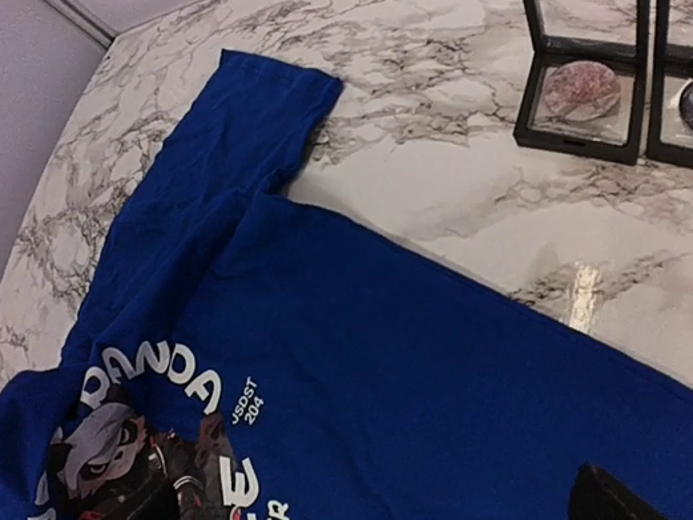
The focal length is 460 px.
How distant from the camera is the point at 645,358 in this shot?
0.571 ft

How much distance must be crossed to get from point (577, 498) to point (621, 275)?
0.458 feet

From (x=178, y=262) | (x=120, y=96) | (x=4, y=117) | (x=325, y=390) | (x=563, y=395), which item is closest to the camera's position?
(x=563, y=395)

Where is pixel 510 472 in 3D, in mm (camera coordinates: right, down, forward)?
(73, 96, 183)

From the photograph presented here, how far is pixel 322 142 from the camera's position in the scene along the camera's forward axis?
1.019 feet

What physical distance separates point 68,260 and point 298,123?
311 mm

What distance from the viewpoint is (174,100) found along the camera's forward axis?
1.432ft

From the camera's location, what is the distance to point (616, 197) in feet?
0.672

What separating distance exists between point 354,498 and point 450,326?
0.329 ft

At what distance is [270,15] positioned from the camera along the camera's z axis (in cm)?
41.2

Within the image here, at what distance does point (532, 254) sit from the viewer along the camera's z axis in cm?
21.7

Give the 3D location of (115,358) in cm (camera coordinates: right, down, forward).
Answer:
(-16.1, 6.7, 28.6)

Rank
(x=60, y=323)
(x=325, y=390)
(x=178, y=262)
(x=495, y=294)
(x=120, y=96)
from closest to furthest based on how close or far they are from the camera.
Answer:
(x=495, y=294)
(x=325, y=390)
(x=178, y=262)
(x=60, y=323)
(x=120, y=96)

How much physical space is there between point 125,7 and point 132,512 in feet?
2.485

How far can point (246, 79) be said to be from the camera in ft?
1.240

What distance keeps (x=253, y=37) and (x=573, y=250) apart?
357mm

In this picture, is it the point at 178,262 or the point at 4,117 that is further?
the point at 4,117

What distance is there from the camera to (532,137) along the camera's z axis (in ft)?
0.751

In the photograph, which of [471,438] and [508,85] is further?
[508,85]

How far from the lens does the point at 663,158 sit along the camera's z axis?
0.195 metres

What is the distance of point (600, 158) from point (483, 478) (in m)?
0.172

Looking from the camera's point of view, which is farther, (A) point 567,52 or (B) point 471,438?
(A) point 567,52

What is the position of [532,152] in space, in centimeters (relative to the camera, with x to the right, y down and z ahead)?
(10.2, -6.0, 23.5)
